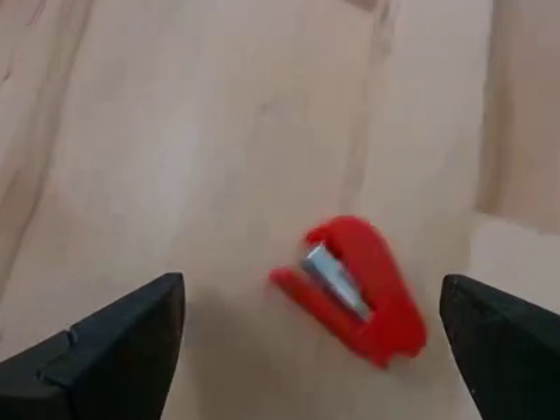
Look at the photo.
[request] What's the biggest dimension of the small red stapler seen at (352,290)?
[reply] 42 millimeters
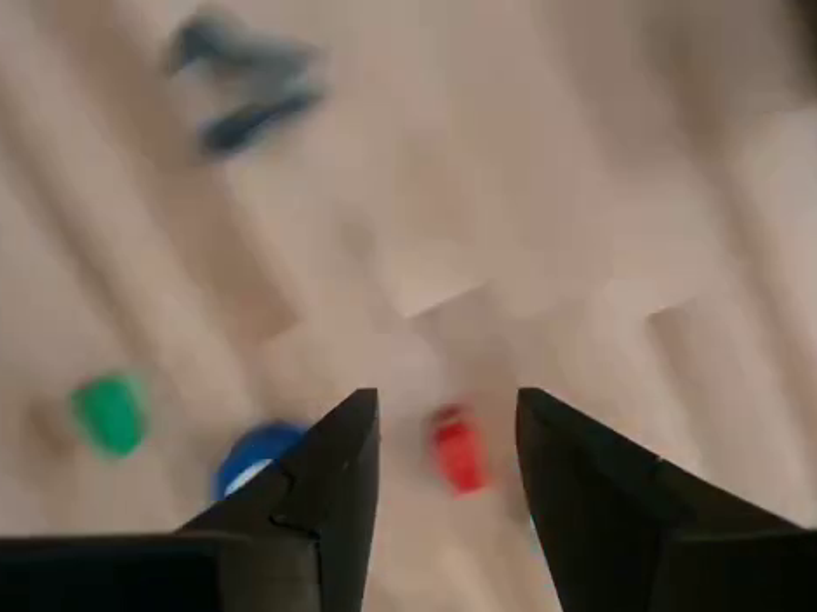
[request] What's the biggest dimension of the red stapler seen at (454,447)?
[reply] 41 millimeters
